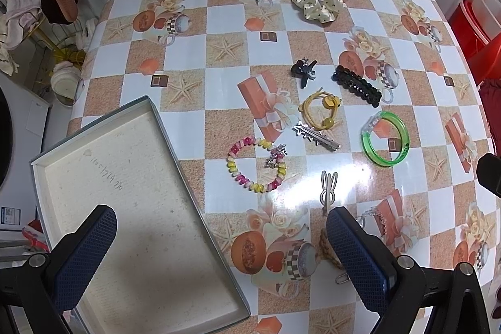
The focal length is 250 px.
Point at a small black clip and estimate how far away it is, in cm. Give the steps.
Location: (303, 70)
Opposite edges: (296, 61), (313, 79)
Span in the image = √((313 − 296)² + (79 − 61)²) = 25 px
True span ≈ 3.5 cm
Depth = focal length × true span ÷ span in the image = 250 × 3.5 ÷ 25 = 35.0 cm
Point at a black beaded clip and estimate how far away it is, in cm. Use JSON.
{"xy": [347, 78], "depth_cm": 32.3}
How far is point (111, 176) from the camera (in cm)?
30.9
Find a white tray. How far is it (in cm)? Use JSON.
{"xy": [164, 287], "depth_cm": 26.1}
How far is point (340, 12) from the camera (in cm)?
37.2
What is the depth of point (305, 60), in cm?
33.8
